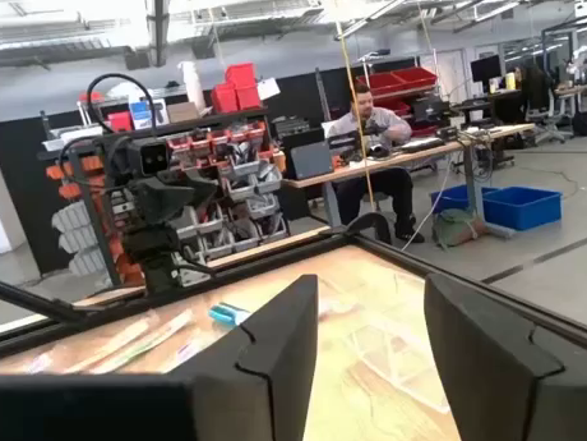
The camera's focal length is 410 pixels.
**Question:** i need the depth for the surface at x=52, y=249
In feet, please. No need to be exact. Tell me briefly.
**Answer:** Depth: 13 feet.

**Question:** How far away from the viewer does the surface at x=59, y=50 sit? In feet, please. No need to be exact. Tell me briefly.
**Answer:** It's roughly 14 feet from the lens.

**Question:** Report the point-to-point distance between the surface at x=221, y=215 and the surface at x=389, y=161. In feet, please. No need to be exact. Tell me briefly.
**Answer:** approx 3 feet

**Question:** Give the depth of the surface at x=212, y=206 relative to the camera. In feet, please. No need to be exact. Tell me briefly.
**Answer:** It's roughly 8 feet from the lens.

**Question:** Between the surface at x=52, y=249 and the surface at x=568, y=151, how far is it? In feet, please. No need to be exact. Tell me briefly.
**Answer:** 19 feet

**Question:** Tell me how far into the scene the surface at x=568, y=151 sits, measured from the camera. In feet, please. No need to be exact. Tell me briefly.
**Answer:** 16 feet from the camera.

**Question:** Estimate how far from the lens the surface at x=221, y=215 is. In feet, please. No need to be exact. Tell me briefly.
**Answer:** Close to 8 feet.

